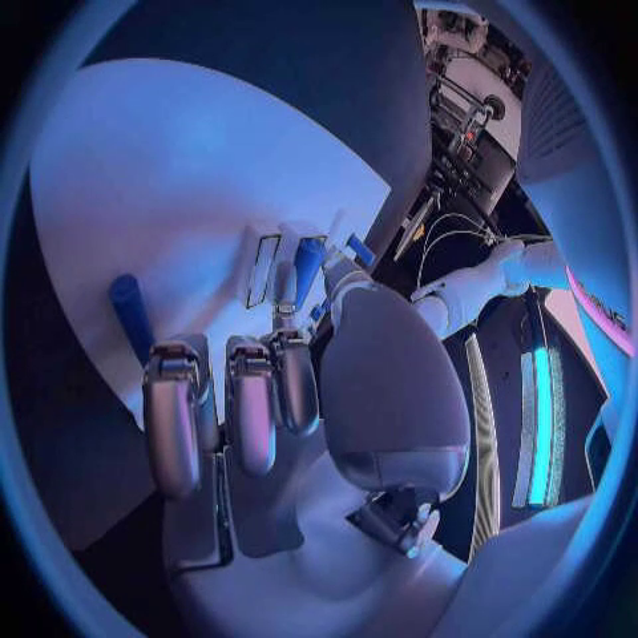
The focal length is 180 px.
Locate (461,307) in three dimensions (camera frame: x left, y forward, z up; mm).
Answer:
(-342, 331, 21)

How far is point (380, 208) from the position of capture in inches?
11.43

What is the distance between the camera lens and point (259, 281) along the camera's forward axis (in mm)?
135

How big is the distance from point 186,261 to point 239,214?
1.54 inches

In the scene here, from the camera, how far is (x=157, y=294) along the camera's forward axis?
0.080 m

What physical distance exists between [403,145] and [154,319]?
1.106 feet

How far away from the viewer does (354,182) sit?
17.3cm

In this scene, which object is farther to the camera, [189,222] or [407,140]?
[407,140]

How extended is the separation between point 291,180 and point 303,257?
0.048 m

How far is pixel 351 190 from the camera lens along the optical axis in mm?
179

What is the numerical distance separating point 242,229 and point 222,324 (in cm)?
7.5

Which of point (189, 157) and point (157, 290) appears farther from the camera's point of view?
point (157, 290)

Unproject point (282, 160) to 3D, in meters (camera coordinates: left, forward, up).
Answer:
(0.020, 0.096, 0.080)

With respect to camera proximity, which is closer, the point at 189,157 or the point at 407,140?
the point at 189,157

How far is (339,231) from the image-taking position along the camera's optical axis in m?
0.217

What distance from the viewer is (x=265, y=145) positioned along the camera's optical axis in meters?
0.081

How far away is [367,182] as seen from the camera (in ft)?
0.637

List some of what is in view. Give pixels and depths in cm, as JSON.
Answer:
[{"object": "white task board", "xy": [174, 174], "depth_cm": 5.5}]
